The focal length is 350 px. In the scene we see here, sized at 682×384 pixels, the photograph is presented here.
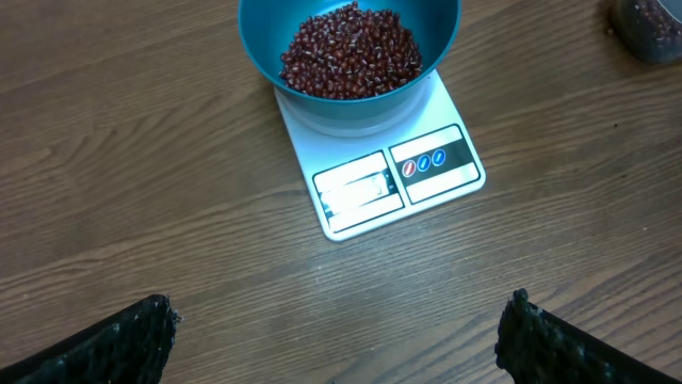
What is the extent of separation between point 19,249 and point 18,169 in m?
0.085

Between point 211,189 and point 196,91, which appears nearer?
point 211,189

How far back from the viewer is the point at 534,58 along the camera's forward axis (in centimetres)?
35.4

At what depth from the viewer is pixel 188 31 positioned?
0.389 metres

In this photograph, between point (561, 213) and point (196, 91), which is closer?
point (561, 213)

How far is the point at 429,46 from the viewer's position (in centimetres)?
29.3

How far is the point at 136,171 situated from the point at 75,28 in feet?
0.685

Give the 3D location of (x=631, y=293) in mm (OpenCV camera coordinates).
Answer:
(242, 85, 287)

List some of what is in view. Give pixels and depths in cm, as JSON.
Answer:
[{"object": "scale", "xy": [394, 175], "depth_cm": 30.7}]

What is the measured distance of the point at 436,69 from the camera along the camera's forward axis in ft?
1.167

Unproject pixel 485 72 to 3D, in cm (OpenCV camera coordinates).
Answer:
(14.6, -12.4, 35.2)

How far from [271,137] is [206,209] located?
0.094m

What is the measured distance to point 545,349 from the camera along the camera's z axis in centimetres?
7.6

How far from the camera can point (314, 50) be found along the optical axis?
1.029 feet

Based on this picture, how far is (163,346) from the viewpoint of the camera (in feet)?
0.298

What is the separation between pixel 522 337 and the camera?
85 millimetres

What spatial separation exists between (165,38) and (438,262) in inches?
14.88

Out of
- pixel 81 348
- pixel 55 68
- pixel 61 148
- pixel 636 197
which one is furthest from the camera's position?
pixel 55 68
